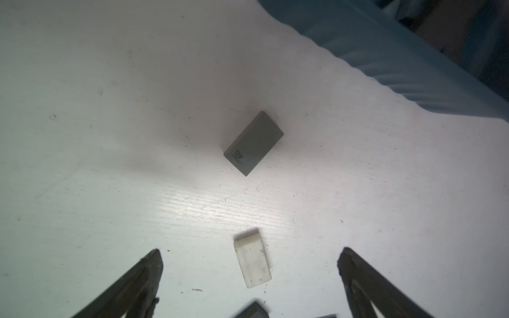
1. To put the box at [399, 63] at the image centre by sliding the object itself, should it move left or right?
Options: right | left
left
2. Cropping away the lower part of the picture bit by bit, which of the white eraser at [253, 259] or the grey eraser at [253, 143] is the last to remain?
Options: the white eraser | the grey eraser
the grey eraser
